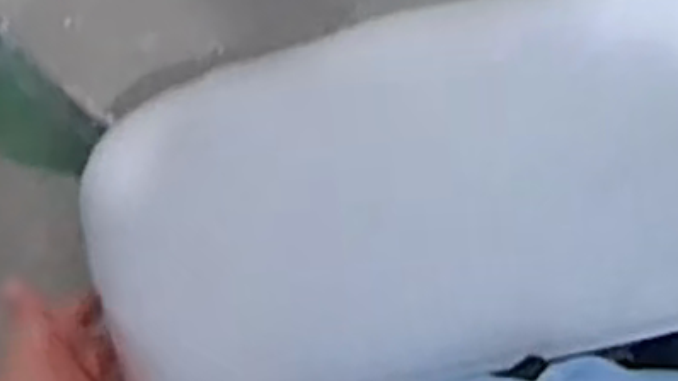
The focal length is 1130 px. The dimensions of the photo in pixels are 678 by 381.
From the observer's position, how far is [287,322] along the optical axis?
63.8 centimetres

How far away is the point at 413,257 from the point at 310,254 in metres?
0.058

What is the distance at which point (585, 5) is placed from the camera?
2.213 feet

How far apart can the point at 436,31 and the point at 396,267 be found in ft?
0.482

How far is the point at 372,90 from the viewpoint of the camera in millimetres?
660

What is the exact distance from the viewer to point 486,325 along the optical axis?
64.0 centimetres

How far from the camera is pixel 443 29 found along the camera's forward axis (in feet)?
2.228

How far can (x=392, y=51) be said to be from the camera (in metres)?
0.675

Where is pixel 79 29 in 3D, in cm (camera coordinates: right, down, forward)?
(-16.9, -10.5, 73.3)

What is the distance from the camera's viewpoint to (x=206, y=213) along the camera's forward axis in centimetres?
63.6

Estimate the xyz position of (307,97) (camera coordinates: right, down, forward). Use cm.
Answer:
(-1.8, -5.4, 65.7)

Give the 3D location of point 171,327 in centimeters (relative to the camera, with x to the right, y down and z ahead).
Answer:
(-9.5, 7.7, 63.3)

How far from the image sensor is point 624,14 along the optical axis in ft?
2.190

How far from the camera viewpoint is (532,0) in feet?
2.247
